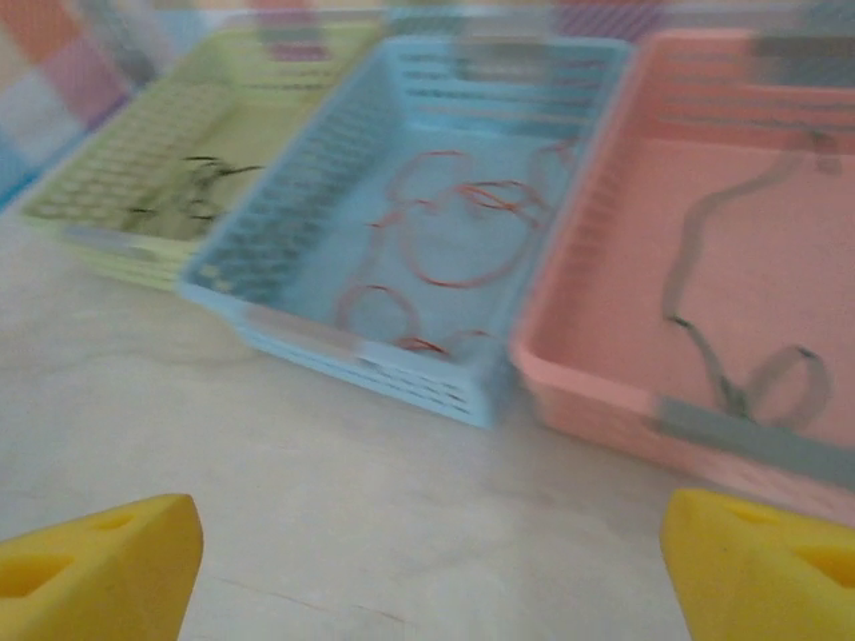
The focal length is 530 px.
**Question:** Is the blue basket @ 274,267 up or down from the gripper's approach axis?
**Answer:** down

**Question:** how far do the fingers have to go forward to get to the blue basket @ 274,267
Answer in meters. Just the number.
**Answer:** 0.303

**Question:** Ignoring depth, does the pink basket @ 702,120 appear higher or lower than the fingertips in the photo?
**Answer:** higher

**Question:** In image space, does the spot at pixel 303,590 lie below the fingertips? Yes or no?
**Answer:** yes

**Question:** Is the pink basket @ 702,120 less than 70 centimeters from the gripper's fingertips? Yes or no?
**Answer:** yes

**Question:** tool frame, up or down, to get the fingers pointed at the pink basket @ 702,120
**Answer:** up

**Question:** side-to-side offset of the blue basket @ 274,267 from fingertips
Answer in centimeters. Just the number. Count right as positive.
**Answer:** -11.3

